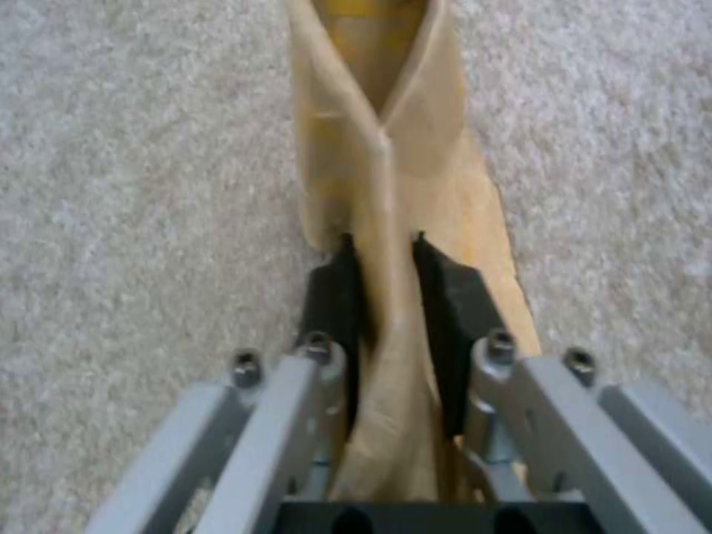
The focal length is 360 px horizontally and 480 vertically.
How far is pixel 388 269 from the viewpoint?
0.101m

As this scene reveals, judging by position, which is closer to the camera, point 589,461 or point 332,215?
point 589,461

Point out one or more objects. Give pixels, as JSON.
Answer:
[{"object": "brown paper bag", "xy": [386, 186]}]

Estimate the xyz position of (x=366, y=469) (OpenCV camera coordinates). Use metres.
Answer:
(0.002, 0.036, 0.086)

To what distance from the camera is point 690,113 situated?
0.524 ft

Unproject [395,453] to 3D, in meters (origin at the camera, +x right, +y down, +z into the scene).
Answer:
(0.009, 0.034, 0.088)

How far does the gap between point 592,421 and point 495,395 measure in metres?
0.021

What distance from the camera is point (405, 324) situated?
96mm

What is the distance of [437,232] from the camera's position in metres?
0.138

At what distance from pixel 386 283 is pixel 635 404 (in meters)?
0.057

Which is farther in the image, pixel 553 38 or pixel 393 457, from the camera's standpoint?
pixel 553 38

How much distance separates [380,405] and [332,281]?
0.030 meters

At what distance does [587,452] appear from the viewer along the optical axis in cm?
5.5

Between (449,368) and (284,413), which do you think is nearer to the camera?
(284,413)

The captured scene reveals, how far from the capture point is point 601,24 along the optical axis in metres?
0.172

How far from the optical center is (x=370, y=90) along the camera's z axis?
133 mm

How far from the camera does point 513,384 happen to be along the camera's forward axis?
7.4 cm

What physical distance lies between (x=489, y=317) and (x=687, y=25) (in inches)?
6.74
